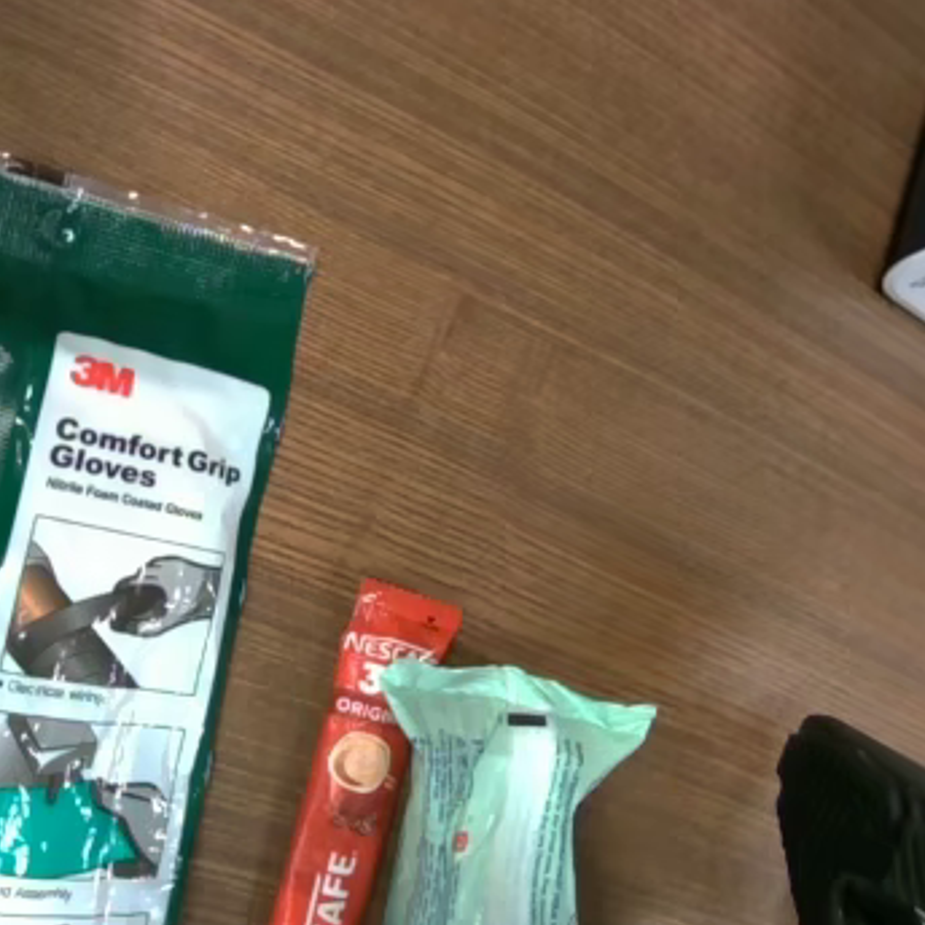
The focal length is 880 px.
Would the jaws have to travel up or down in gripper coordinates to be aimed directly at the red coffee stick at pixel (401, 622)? down
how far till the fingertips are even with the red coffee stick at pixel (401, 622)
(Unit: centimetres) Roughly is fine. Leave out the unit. 14
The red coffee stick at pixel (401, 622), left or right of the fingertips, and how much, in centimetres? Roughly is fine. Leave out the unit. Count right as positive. +2
